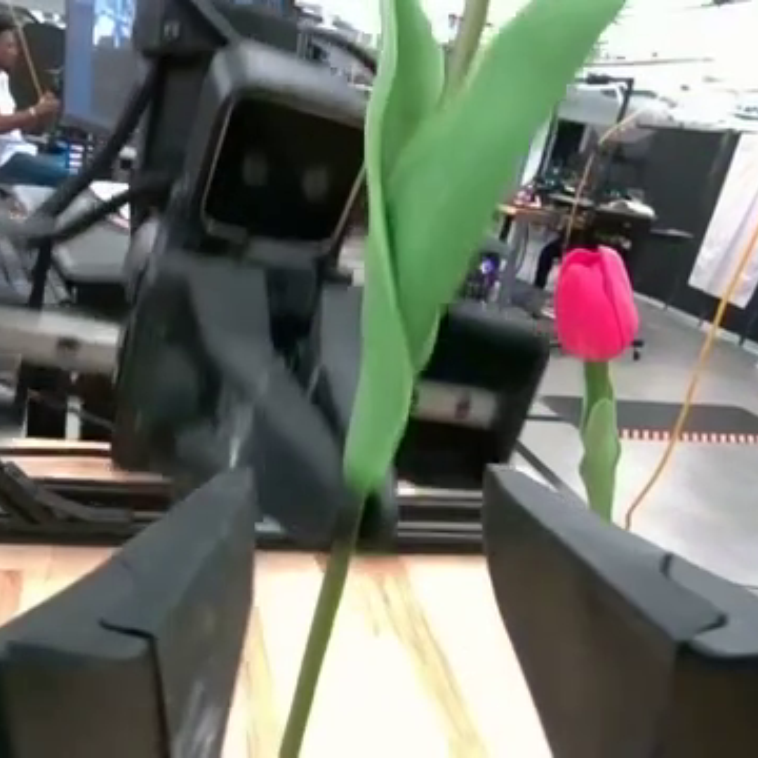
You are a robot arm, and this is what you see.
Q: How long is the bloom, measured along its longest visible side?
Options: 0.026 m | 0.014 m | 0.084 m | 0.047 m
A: 0.047 m
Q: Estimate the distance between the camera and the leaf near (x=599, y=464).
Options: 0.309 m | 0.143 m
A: 0.309 m
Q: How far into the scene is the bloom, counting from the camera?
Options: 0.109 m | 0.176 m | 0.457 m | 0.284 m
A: 0.284 m
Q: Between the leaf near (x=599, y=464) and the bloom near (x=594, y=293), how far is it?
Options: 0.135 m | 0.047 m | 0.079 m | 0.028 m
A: 0.079 m
